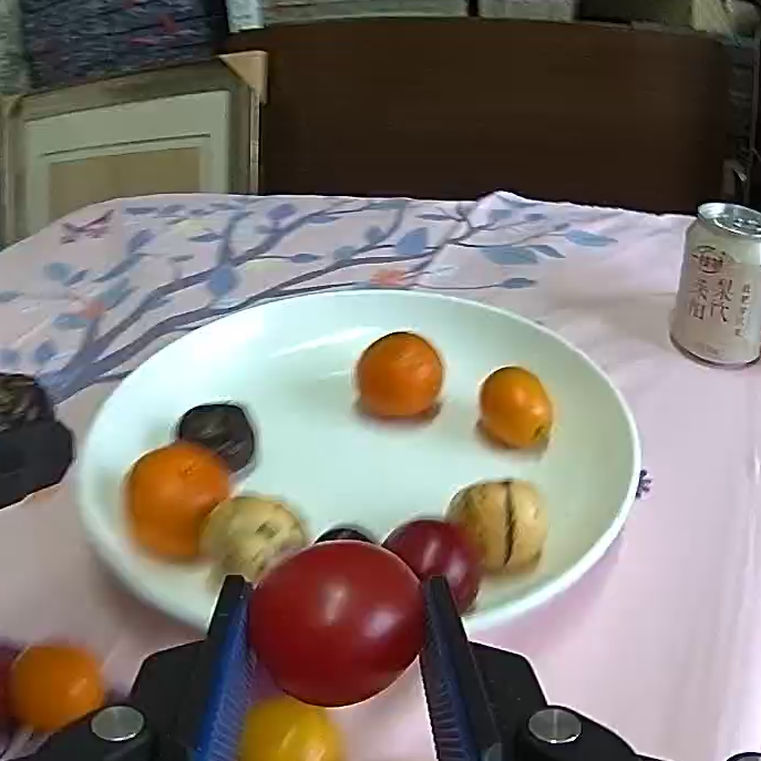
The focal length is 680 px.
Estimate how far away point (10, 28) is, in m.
1.295
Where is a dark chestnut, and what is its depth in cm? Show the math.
Pixel: (219, 431)
Edges: (187, 410), (256, 451)
Apparent span = sqrt((256 - 187)**2 + (451 - 410)**2) = 80 px
True span ~ 4.0 cm
Distance from the camera = focal length * true span / apparent span = 680 * 4.0 / 80 = 34.0 cm
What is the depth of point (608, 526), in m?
0.244
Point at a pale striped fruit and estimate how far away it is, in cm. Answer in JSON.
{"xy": [499, 520], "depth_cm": 24.6}
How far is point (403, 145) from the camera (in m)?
1.131
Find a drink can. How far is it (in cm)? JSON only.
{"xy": [723, 298], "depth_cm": 35.7}
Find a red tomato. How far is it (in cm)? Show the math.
Pixel: (438, 553)
Edges: (406, 523), (479, 588)
Apparent span = sqrt((479 - 406)**2 + (588 - 523)**2) = 98 px
True span ~ 3.5 cm
Distance from the camera = focal length * true span / apparent span = 680 * 3.5 / 98 = 24.3 cm
